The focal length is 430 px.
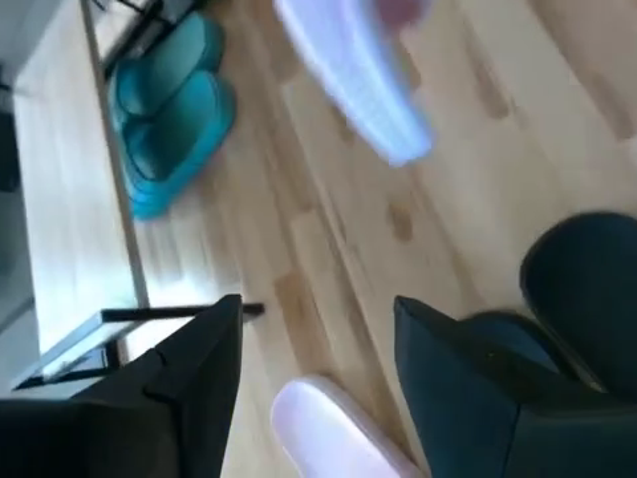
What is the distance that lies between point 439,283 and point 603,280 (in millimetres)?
112

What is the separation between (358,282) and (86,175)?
0.29m

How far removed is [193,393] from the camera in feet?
0.20

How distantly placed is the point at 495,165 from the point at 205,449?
0.32 m

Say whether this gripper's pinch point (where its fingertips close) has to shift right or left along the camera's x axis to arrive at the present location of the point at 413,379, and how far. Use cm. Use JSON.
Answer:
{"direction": "right", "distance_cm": 1.9}

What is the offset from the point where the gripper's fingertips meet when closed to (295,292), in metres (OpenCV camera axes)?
(-0.026, 0.035, 0.326)

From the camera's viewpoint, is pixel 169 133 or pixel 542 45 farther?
pixel 169 133

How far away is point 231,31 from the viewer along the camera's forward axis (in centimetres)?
52.9

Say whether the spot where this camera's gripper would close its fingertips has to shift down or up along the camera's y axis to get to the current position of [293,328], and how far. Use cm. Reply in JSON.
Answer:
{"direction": "down", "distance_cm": 7.0}

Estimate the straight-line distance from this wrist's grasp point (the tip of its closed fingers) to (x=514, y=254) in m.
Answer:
0.25

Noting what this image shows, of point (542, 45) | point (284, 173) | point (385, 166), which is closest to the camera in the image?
point (542, 45)

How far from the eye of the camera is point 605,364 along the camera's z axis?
0.26 metres

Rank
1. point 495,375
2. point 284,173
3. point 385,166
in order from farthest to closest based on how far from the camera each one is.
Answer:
point 284,173
point 385,166
point 495,375

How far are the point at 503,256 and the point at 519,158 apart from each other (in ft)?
0.24

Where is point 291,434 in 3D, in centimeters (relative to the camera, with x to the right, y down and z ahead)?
(-2.7, 19.3, 41.9)

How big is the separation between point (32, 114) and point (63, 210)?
0.561 feet

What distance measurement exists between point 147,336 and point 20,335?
2.75 meters

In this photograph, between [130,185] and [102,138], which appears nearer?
[102,138]

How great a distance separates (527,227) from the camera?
0.32 m

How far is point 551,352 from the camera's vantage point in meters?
0.28

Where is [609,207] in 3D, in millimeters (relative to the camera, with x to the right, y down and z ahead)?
(188, -20, 291)

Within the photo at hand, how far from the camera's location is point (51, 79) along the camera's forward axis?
1.610ft

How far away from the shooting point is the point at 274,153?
0.47 m

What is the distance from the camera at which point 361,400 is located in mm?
382

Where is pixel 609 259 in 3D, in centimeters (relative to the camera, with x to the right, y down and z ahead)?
(17.1, 1.2, 26.5)

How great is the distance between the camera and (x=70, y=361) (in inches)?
16.44

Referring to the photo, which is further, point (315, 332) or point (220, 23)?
point (220, 23)
